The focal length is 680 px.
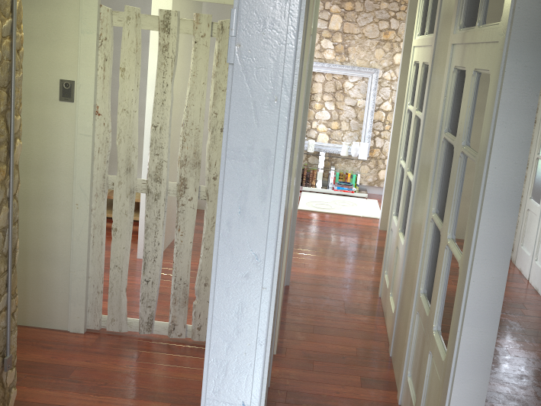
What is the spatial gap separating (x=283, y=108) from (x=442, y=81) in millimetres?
2642

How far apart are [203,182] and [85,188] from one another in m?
3.63

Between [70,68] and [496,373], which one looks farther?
[496,373]

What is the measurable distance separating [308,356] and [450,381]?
188cm

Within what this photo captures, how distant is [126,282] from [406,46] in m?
4.39

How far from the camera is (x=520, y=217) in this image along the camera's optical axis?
6947 mm

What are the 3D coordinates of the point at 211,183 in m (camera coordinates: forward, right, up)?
(4.28, -0.37, 0.12)

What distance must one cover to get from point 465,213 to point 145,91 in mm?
3936

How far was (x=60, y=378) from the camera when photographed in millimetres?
3944

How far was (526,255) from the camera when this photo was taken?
6614 mm

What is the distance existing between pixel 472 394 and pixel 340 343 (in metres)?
2.10

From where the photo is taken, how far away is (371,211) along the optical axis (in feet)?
28.5

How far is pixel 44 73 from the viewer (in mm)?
4196

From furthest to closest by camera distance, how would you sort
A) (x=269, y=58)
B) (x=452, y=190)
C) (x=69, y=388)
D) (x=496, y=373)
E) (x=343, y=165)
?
1. (x=343, y=165)
2. (x=496, y=373)
3. (x=69, y=388)
4. (x=452, y=190)
5. (x=269, y=58)

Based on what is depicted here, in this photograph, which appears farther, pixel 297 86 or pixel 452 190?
pixel 452 190

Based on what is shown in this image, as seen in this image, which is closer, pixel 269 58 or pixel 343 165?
pixel 269 58

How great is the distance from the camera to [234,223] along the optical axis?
1.33 meters

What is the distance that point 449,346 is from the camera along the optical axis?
2740 millimetres

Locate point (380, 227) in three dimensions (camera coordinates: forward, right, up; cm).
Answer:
(785, 129, -29)

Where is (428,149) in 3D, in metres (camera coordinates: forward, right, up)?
(3.94, 0.93, 0.32)

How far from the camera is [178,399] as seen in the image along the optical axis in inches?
151

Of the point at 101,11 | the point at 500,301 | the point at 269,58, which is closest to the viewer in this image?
the point at 269,58

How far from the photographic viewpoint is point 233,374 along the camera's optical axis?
1.41 meters
